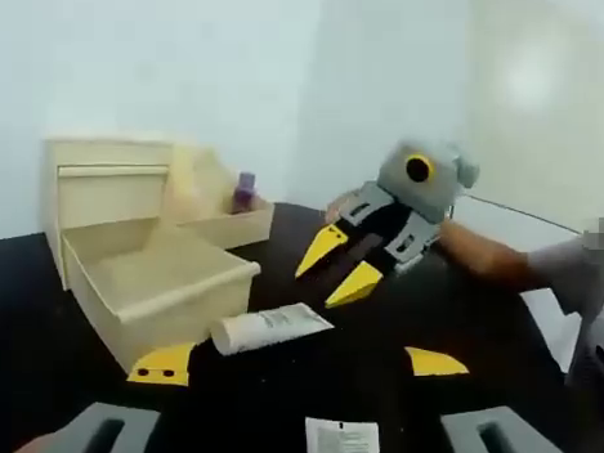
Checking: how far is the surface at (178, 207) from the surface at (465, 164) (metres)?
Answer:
~0.37 metres
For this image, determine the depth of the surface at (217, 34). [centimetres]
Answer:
~45 centimetres
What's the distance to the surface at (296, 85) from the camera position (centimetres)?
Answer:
~76 centimetres
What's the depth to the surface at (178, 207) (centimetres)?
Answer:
~37 centimetres
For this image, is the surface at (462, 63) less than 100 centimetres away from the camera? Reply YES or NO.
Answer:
YES
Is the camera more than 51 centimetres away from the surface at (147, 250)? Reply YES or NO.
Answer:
NO
